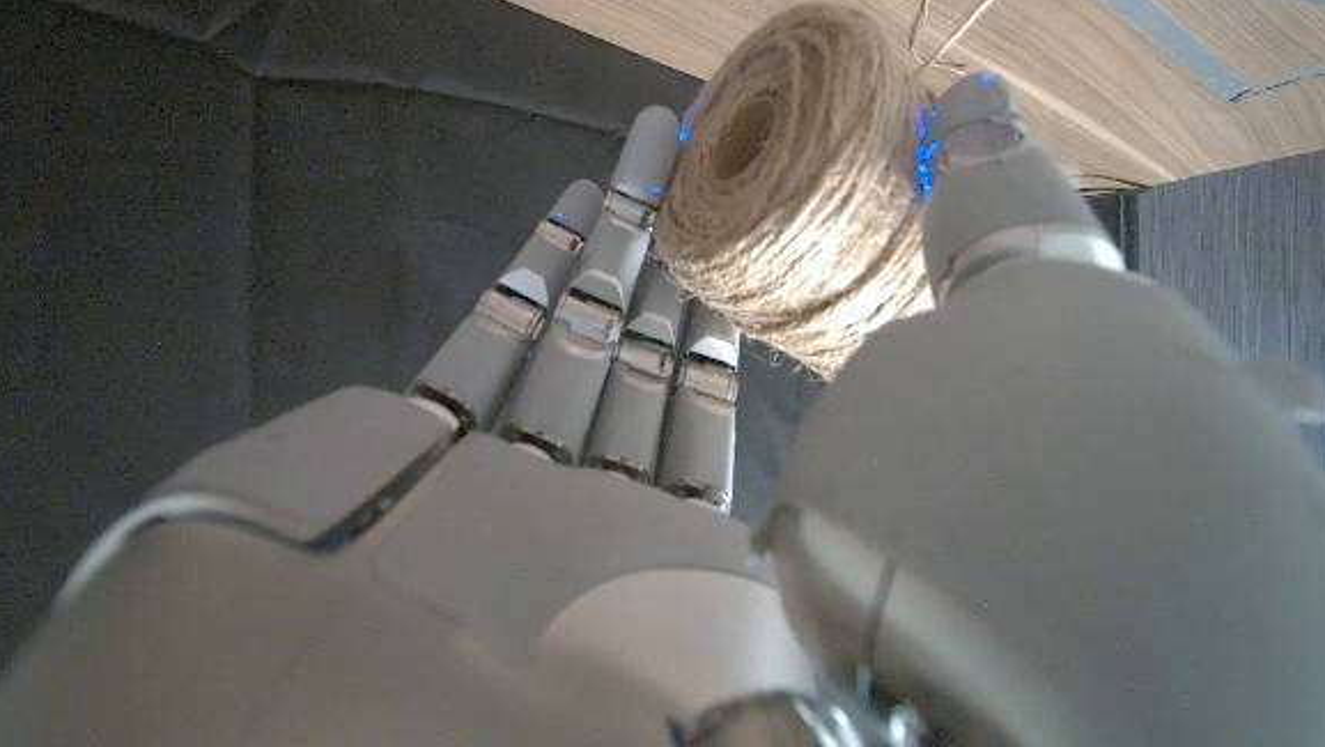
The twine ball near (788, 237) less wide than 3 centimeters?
Nope
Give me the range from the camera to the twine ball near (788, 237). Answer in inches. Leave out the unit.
4
